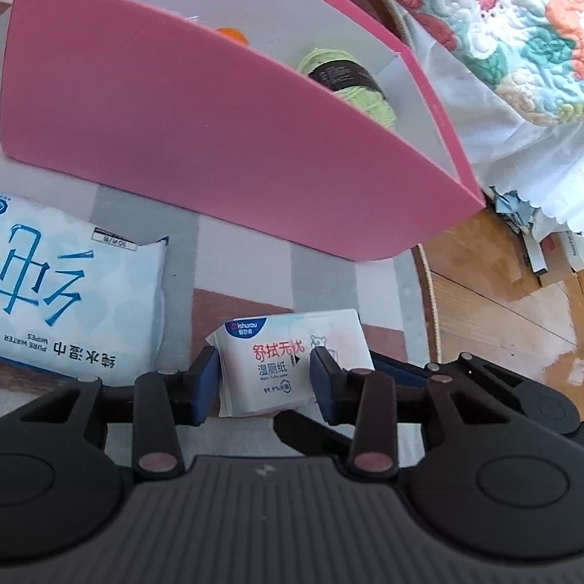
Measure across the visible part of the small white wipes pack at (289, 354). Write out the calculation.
True size: about 4.1 cm
Edge pixels: (283, 314), (298, 405)
Apparent size = sqrt((298 - 283)^2 + (405 - 314)^2) = 92 px
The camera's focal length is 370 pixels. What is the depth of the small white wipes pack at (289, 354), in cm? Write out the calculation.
Depth = focal length * true size / apparent size = 370 * 4.1 / 92 = 16.5 cm
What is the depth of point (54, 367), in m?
0.125
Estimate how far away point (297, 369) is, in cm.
15.4
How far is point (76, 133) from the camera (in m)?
0.149
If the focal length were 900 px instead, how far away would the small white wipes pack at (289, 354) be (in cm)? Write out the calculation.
Depth = focal length * true size / apparent size = 900 * 4.1 / 92 = 40.1 cm
